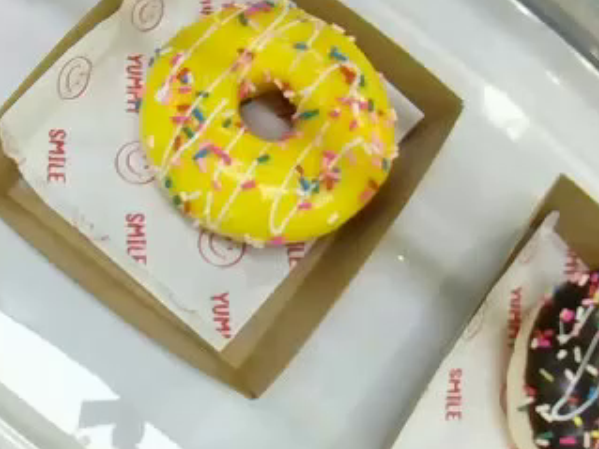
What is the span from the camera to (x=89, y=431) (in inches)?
8.79

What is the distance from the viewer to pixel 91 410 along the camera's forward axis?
22.6cm

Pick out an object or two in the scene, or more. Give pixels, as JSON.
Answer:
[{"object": "yellow sprinkled donut", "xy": [267, 121]}]

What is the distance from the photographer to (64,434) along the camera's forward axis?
22.0 cm

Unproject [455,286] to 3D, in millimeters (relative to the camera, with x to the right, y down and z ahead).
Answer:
(64, 24, 274)

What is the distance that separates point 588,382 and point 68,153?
0.213 metres

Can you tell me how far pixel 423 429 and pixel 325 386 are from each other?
0.138ft

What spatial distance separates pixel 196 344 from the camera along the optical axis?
0.777 ft

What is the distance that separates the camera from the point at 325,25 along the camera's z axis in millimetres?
252

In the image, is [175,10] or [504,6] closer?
[175,10]

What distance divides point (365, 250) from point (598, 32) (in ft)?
0.616

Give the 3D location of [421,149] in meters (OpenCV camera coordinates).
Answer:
(0.047, -0.029, 0.259)

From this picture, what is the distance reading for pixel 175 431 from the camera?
0.232 m

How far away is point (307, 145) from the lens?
0.236m

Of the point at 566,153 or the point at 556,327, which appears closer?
the point at 556,327

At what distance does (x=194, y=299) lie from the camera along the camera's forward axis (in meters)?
0.246

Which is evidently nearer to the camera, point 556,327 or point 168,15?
point 556,327

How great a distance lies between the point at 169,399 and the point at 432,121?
0.147 metres
